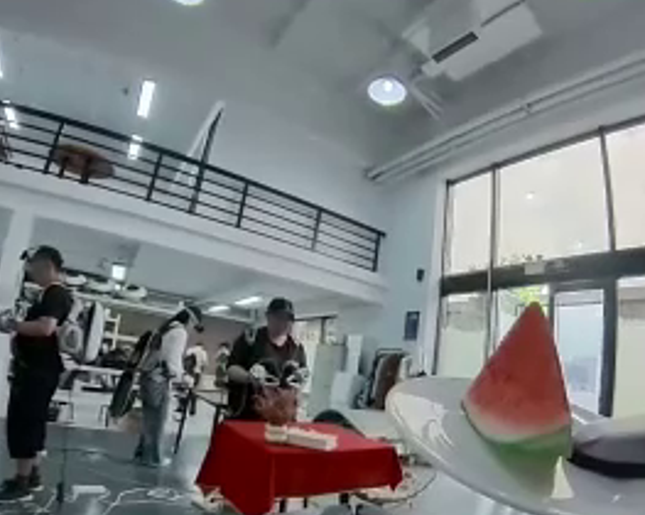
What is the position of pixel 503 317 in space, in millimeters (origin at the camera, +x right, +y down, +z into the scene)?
(2366, 737, 4443)

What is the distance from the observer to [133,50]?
4607 mm

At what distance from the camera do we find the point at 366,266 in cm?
613.4

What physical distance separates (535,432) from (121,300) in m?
4.821

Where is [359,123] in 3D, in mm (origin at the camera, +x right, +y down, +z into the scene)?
(607, -2297, 6264)

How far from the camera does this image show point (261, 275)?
5.315 meters

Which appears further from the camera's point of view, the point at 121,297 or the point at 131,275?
the point at 131,275

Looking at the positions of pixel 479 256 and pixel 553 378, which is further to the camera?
pixel 479 256

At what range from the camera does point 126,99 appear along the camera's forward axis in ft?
16.060

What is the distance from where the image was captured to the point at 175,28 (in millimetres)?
4639

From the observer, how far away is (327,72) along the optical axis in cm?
555.6

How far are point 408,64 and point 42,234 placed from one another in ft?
17.704

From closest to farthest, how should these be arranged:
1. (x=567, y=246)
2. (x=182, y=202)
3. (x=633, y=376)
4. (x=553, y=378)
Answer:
(x=553, y=378)
(x=633, y=376)
(x=567, y=246)
(x=182, y=202)

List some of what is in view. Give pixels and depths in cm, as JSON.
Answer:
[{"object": "watermelon", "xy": [518, 381], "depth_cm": 15.4}]

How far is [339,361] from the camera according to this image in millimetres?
5921

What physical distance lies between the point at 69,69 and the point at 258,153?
2.928m

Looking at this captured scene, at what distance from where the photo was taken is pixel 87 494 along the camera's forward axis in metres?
2.002

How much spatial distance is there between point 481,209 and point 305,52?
3.459m
